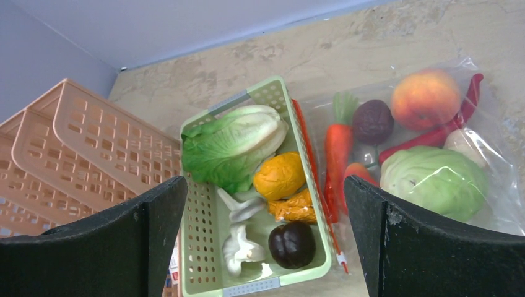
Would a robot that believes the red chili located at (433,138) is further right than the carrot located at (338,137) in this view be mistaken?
no
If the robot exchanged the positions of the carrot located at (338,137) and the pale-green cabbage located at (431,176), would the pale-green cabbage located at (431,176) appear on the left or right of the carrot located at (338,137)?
left
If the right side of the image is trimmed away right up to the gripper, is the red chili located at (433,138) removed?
yes
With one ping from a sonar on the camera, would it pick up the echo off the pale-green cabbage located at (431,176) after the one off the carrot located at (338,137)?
no
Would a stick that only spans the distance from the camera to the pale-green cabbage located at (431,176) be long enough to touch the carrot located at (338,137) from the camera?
no
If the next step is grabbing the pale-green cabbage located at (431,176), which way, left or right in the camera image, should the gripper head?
right
